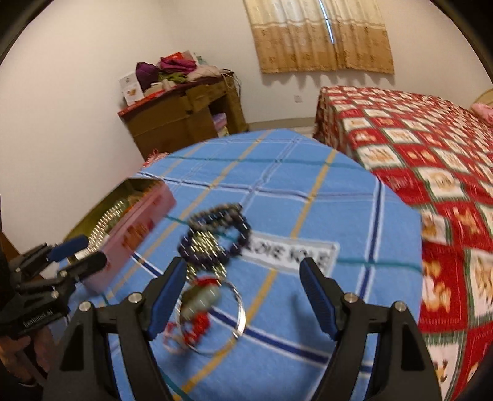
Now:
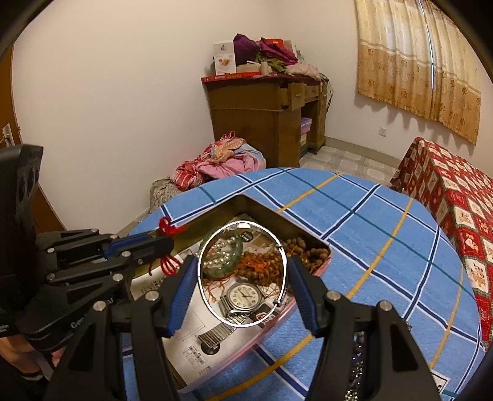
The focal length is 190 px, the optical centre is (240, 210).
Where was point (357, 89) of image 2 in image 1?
[261, 70]
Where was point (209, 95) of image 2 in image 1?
[128, 125]
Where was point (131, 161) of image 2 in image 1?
[80, 204]
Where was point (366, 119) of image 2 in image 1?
[279, 93]
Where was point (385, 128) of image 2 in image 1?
[298, 95]
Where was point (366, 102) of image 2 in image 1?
[273, 78]
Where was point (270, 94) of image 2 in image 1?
[174, 105]
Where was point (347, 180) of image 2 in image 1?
[211, 142]
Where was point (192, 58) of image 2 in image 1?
[105, 98]
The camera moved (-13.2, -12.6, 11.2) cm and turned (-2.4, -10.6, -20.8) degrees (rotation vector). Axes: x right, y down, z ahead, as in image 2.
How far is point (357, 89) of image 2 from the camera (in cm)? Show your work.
In image 1: (261, 70)
Lens distortion: too large to triangulate
Estimated depth ≈ 133.9 cm
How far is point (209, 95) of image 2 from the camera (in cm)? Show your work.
In image 1: (128, 125)
Lens distortion: too large to triangulate
Estimated depth ≈ 116.9 cm
